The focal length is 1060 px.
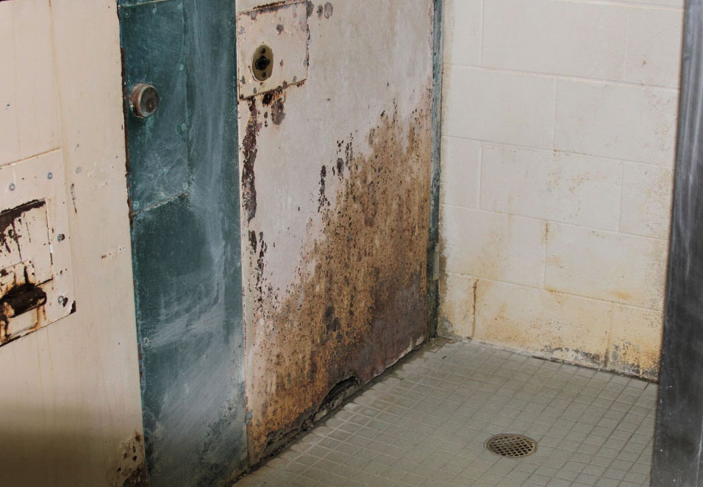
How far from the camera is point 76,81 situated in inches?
100

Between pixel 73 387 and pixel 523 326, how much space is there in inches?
83.3

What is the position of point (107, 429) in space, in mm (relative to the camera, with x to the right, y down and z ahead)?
(-645, 494, 2826)

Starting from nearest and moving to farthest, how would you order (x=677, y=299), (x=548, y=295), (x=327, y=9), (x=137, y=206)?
(x=677, y=299) < (x=137, y=206) < (x=327, y=9) < (x=548, y=295)

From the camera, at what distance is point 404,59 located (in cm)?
392

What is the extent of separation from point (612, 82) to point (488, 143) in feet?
1.80

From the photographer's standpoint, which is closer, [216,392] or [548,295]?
[216,392]

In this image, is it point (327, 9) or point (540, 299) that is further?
point (540, 299)

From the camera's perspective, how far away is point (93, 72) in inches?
102

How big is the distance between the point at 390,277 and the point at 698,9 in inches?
82.5

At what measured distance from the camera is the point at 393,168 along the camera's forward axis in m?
3.97

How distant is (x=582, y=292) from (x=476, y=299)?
45 cm

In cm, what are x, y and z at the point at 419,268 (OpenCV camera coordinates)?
(27, 10, 428)

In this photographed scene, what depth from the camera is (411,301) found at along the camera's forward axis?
4254mm

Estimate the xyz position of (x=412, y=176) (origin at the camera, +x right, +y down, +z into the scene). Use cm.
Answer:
(24, -26, 412)

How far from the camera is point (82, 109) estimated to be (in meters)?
2.59

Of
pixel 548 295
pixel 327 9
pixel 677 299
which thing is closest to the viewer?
pixel 677 299

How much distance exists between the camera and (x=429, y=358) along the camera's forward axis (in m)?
4.27

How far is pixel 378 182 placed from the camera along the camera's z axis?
3.89 metres

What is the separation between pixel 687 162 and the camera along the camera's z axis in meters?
2.24

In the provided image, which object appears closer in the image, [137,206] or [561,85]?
[137,206]

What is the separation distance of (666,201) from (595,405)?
0.80 metres

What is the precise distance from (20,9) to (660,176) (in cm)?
240
